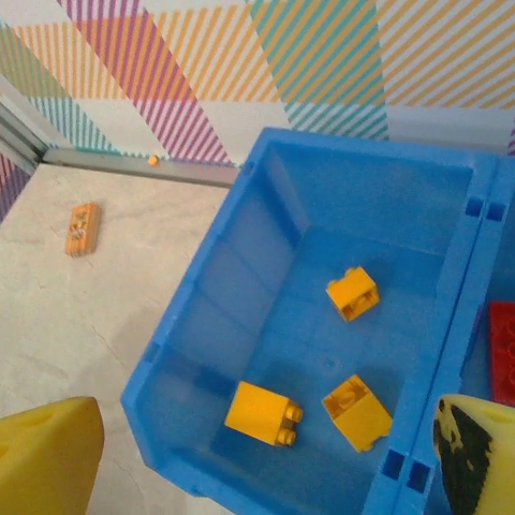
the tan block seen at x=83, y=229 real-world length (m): 0.06
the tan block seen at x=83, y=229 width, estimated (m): 0.03
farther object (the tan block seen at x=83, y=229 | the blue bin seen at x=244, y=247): tan block
